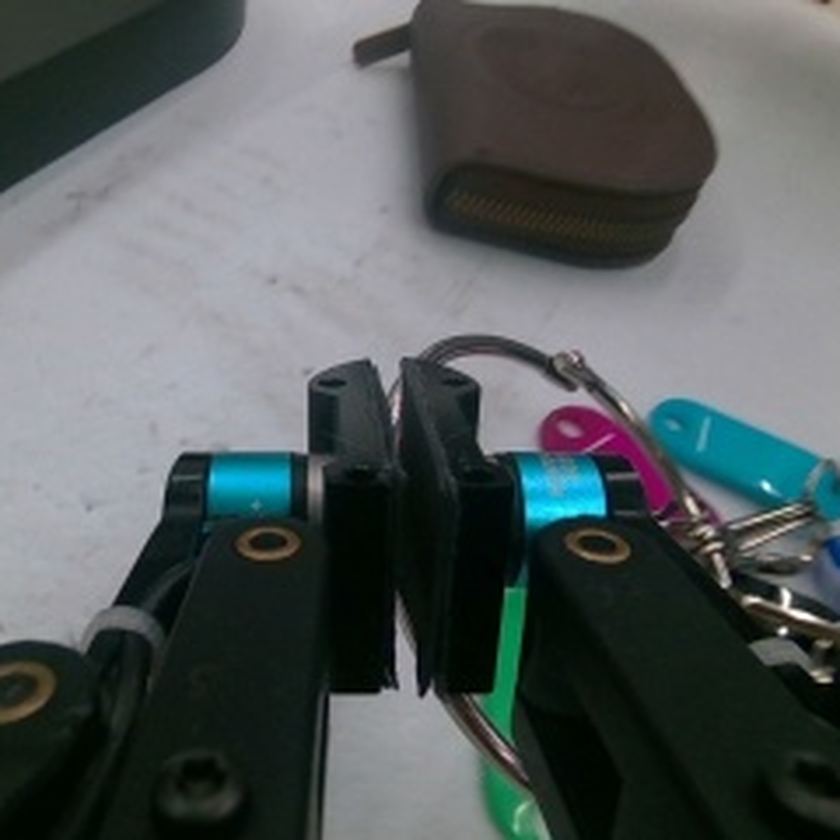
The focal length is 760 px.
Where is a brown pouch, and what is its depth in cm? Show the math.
Location: (568, 141)
Opposite edges: (418, 99), (707, 168)
Apparent size = sqrt((707 - 418)**2 + (168 - 99)**2) = 297 px
Real size ~ 8.6 cm
Distance = focal length * real size / apparent size = 760 * 8.6 / 297 = 22.0 cm
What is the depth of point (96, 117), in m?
0.219
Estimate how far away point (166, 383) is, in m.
0.172
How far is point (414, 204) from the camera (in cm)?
22.6
